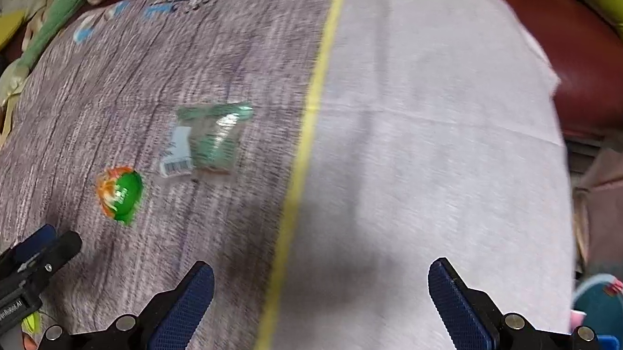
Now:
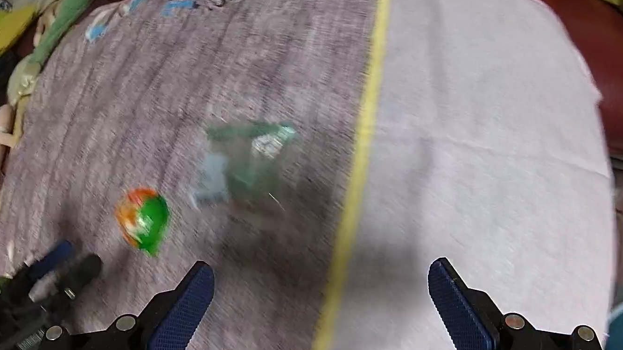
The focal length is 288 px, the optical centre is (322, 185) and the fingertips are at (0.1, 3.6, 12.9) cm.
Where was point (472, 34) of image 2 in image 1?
[419, 23]
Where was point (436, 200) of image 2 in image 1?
[375, 163]
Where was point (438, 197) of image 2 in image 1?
[378, 160]
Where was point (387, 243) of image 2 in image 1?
[330, 202]
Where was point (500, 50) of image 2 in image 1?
[445, 36]
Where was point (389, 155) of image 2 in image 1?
[332, 126]
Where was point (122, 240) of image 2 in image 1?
[101, 213]
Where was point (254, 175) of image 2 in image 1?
[216, 148]
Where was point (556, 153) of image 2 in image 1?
[500, 123]
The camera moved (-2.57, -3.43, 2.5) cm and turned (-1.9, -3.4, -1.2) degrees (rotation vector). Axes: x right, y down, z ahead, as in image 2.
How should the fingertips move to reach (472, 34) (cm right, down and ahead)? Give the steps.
In image 1: (419, 23)
Lens distortion: too large to triangulate
Estimated depth ~ 23.0 cm
Right of the camera ~ 15.1 cm
Down from the camera ~ -15.1 cm
Offset = (right, down, depth) - fingertips = (15.1, -15.1, 23.0) - (0.1, 3.6, 12.9) = (15.0, -18.7, 10.1) cm
Would closing now pinch that exact spot? no
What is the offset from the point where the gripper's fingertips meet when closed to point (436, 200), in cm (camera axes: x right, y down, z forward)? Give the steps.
In image 1: (375, 163)
Lens distortion: small
Without the rotation = (375, 163) rotated by (1.9, 3.4, 1.2) degrees = (394, 154)
Shift in y = 154 - 200 = -46 px
Pixels from centre = 154 - 185 = -31 px
Depth = (focal length * move down - pixels from centre * move ahead) / shift = (288 * (-3.43) - (-31) * 2.5) / (-46) = (-987.84 - (-77.5)) / (-46) = -910.34 / (-46) = 19.8 cm
Right of the camera ~ 8.3 cm
Down from the camera ~ 1.1 cm
Offset = (right, down, depth) - fingertips = (8.3, 1.1, 19.8) - (0.1, 3.6, 12.9) = (8.2, -2.5, 6.9) cm
Would closing now pinch that exact spot? no
